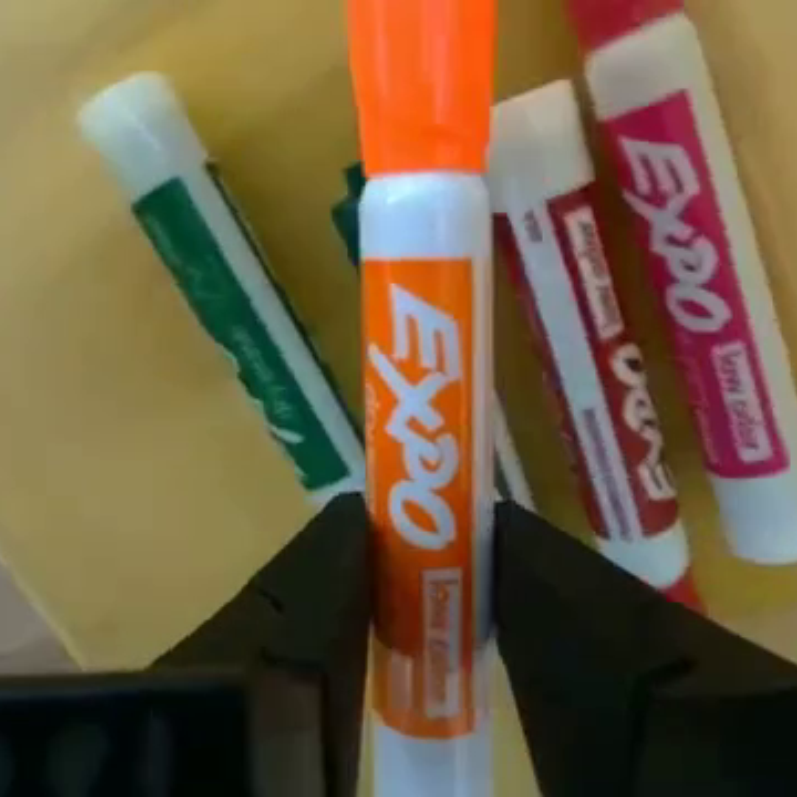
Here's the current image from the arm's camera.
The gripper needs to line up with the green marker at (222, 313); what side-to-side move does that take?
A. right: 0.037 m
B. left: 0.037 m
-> B
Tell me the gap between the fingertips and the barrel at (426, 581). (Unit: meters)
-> 0.019 m
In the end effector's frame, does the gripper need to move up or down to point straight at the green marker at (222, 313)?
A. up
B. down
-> A
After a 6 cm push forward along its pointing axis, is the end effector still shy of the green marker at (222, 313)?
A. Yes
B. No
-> B
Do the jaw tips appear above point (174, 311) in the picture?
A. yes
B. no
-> B
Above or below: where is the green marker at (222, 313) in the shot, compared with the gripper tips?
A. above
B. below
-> A
